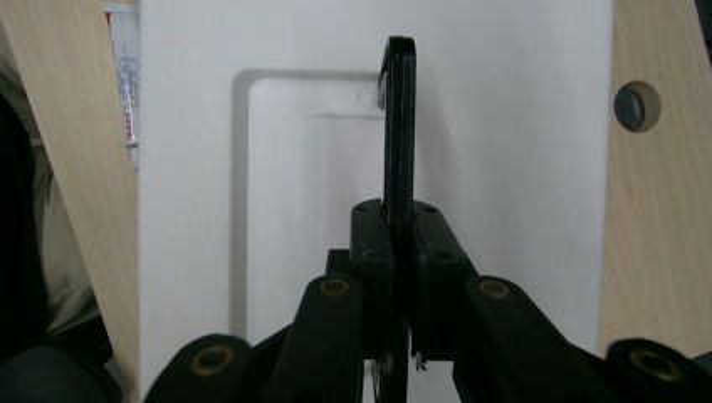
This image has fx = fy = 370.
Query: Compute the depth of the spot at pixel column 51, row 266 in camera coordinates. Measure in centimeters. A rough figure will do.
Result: approx. 37 centimeters
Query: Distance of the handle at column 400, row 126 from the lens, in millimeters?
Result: approx. 82 millimeters
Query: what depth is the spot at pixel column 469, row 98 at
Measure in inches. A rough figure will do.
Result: approx. 5 inches
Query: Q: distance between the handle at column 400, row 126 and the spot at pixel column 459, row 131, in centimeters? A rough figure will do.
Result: approx. 5 centimeters
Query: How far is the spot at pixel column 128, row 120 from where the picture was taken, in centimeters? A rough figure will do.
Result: approx. 30 centimeters
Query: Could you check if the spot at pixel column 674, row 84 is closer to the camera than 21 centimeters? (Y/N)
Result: N
